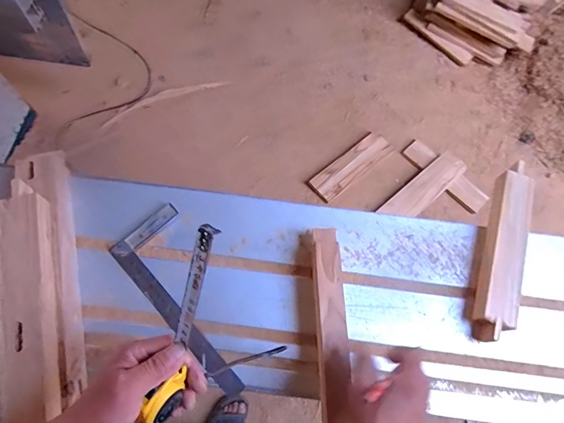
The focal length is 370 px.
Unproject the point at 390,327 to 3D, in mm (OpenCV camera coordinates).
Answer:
(170, 183, 582)

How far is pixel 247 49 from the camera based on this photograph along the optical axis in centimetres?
198.3

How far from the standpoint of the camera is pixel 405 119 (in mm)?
1786

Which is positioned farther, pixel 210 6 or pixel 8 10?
pixel 210 6

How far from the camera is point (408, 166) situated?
1646 millimetres

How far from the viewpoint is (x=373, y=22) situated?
204.8 cm

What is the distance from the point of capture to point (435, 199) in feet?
5.344

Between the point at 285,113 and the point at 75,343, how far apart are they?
57.14 inches

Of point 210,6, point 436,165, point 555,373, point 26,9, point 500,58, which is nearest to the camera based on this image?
point 555,373

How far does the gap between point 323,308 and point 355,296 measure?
0.080 metres

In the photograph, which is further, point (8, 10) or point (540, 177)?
point (540, 177)

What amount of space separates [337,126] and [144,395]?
1542 millimetres

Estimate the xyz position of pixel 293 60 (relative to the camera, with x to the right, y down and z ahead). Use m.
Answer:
(0.060, -0.768, 1.883)

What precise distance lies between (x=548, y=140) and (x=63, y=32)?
2.076 meters

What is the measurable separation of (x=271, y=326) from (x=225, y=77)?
1595mm

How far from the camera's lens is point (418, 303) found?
597 mm

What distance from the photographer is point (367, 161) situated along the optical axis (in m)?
1.619

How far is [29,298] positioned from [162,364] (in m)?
0.245

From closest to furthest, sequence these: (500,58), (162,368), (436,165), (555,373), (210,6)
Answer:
(162,368), (555,373), (436,165), (500,58), (210,6)

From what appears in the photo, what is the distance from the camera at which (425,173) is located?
162.2cm

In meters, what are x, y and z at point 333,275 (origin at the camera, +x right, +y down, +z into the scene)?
(0.078, 0.095, 0.552)

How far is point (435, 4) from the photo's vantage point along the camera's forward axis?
6.042 ft

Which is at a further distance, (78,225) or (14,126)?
(14,126)
